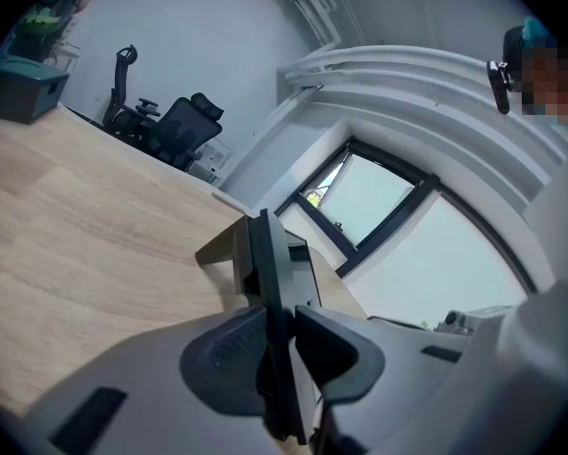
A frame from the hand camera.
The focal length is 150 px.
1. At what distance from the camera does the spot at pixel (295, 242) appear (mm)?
Approximately 166 mm.
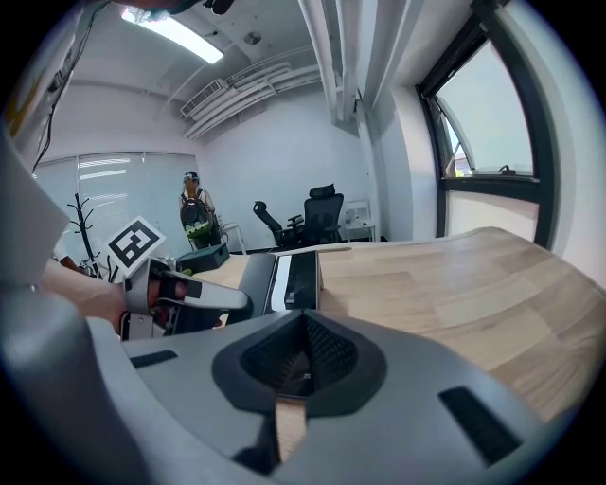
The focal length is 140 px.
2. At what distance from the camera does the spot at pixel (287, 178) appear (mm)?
Approximately 2210 mm.
